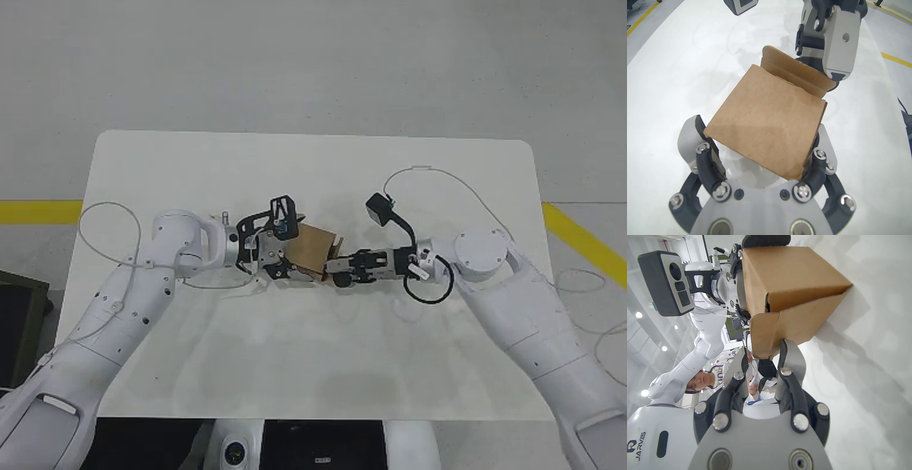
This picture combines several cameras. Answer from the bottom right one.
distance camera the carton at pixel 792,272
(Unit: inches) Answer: 3.4 in
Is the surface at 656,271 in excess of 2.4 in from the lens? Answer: yes
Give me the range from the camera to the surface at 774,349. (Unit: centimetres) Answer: 12.6 cm
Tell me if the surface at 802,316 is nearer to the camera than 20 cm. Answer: yes
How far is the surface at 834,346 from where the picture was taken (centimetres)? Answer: 12.4 cm
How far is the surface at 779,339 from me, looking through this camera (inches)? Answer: 4.4 in
